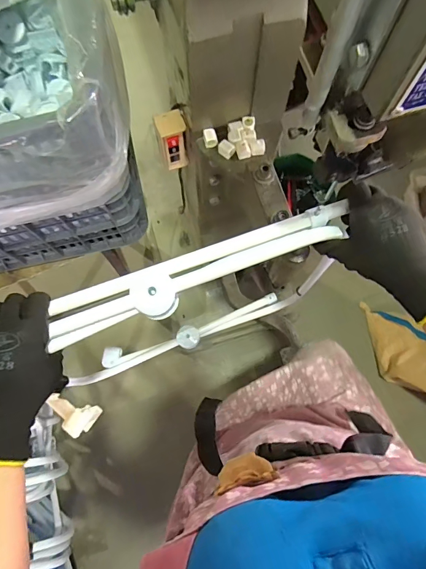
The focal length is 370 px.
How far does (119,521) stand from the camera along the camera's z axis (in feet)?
4.192

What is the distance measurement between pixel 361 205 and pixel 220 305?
1.003 meters

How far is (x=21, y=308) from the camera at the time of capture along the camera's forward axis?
373 millimetres

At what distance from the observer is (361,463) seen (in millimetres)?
252

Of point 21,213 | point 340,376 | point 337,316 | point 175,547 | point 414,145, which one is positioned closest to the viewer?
point 175,547

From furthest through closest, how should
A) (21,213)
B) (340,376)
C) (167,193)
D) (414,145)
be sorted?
1. (167,193)
2. (340,376)
3. (21,213)
4. (414,145)

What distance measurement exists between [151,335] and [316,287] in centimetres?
68.5

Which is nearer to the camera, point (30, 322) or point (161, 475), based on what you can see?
point (30, 322)

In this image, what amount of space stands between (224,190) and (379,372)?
1.045 metres

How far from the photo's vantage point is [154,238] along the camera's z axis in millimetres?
1474

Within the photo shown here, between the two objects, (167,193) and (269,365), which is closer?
(269,365)

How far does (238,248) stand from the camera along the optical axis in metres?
0.410

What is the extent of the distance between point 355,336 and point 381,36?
1.425m

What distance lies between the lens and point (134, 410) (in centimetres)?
135.9

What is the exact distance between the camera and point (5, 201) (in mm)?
528

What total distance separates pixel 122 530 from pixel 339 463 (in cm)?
129.4

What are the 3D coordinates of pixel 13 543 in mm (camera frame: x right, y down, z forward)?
(-169, 219, 314)

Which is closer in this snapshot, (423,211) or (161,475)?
(161,475)

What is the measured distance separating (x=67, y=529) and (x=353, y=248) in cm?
98.0

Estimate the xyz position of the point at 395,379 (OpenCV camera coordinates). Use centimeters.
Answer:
(68.1, 35.5, 138.4)

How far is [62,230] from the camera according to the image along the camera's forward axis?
70.4cm

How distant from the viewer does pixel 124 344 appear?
4.543 ft

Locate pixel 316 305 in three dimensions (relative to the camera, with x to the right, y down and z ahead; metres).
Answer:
(0.424, 0.084, 1.516)
